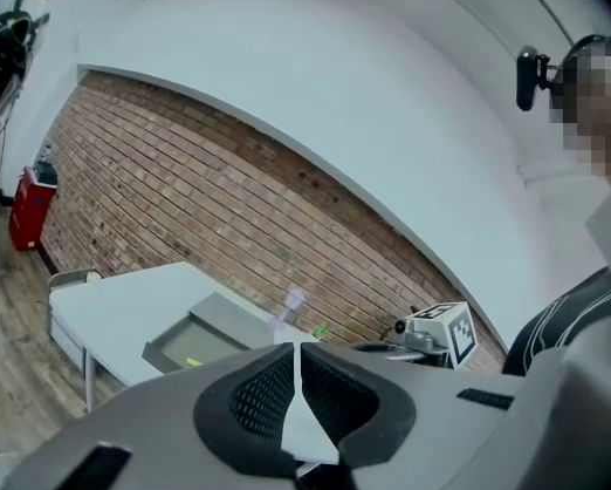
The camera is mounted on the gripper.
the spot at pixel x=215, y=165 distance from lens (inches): 28.3
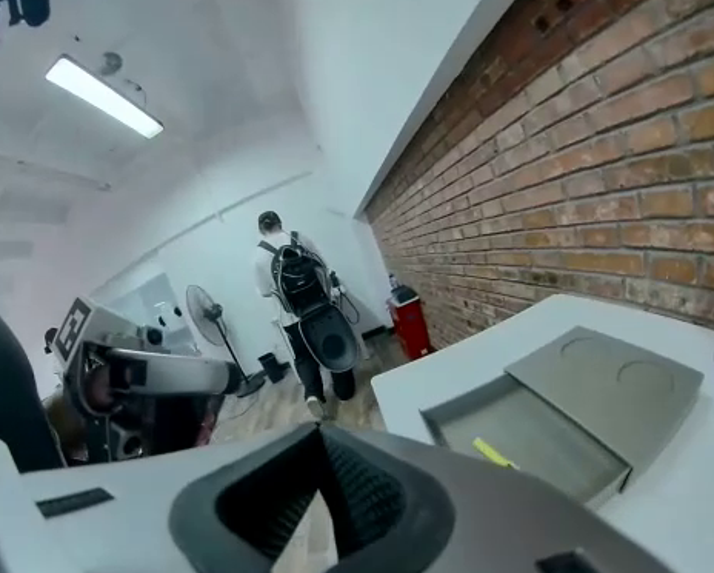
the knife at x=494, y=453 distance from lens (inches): 9.2
